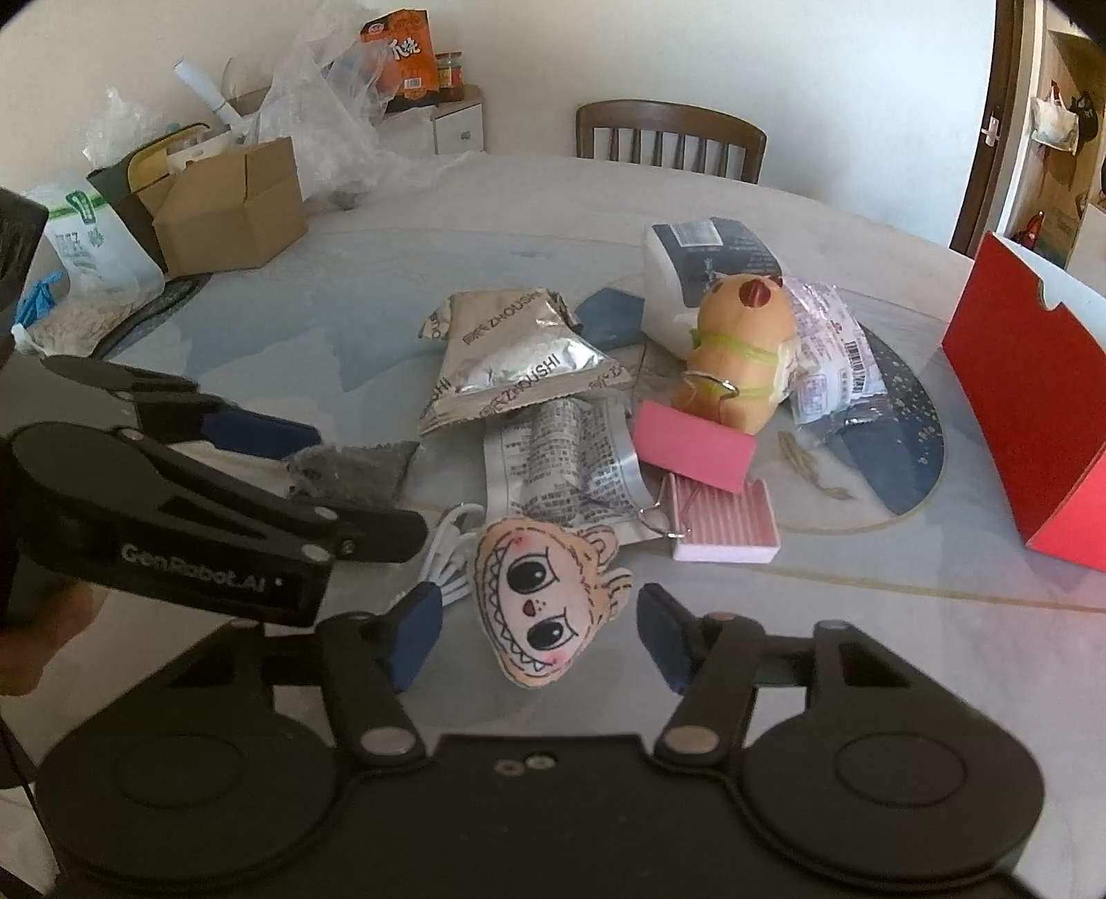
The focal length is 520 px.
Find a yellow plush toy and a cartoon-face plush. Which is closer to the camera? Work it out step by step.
Yellow plush toy: at (746, 344), depth ≈ 19.6 cm
Cartoon-face plush: at (547, 591), depth ≈ 12.8 cm
Depths: 12.8 < 19.6
Closer to the camera: cartoon-face plush
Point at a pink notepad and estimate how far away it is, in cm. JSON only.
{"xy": [724, 525], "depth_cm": 19.3}
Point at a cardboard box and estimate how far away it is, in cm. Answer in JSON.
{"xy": [232, 210], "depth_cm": 35.3}
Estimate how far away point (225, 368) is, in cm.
28.8
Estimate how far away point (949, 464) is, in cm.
22.8
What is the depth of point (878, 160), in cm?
90.2
